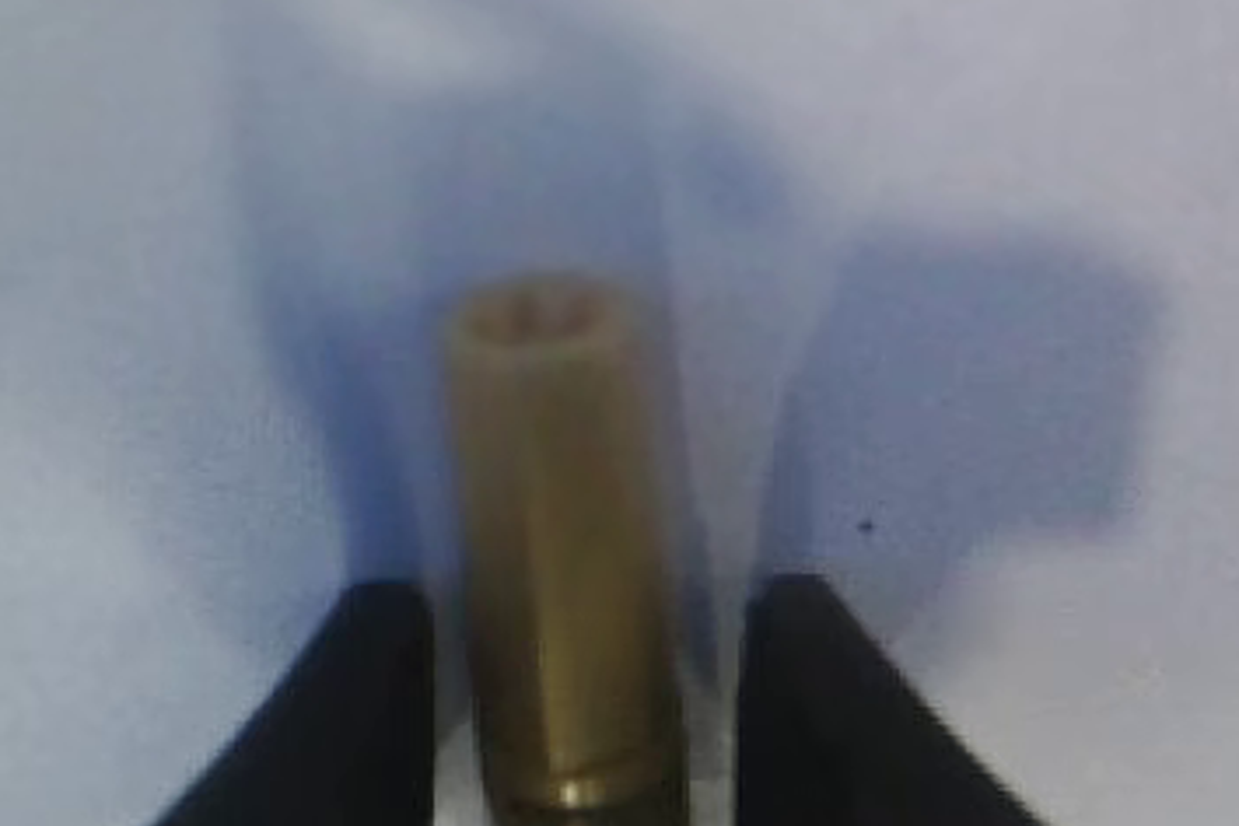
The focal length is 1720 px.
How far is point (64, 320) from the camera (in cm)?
10.8
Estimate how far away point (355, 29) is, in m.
0.102
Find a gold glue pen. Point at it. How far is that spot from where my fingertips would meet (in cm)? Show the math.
Where the fingertips would meet: at (584, 701), depth: about 12.0 cm
Gold glue pen: at (568, 621), depth: about 10.8 cm
Forward = object depth - fingertip depth = 10.8 - 12.0 = -1.2 cm
Right of the fingertips: about -0.1 cm
Down from the fingertips: about -0.8 cm
Total distance = sqrt(forward^2 + right^2 + down^2) = sqrt((-1.2)^2 + (-0.1)^2 + (-0.8)^2) = 1.4 cm
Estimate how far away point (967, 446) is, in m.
0.118
